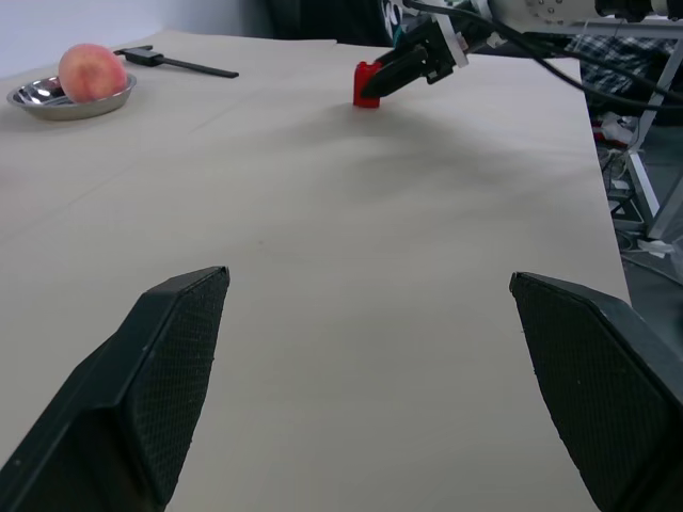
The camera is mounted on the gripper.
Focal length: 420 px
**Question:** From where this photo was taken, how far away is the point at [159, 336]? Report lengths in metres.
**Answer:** The point at [159, 336] sits about 0.066 metres away.

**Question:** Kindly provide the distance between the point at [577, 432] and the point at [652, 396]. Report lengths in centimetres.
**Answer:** That's roughly 1.9 centimetres.

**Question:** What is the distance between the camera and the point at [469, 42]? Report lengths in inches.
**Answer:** It's about 15.5 inches away.

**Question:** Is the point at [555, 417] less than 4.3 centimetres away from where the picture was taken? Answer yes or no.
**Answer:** No.

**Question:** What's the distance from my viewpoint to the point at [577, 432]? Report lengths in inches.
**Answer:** 2.9 inches.

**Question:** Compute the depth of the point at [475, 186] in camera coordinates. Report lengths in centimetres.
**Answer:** It's about 33.6 centimetres away.

